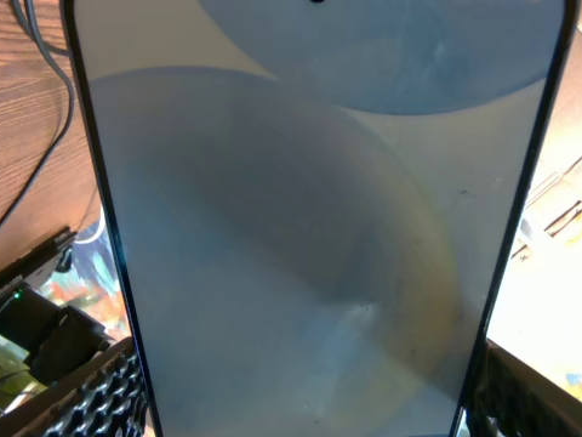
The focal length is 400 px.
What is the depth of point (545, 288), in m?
0.989
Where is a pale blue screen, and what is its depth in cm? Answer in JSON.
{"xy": [304, 219], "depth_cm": 7.4}
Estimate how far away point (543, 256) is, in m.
0.948
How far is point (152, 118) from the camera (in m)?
0.068
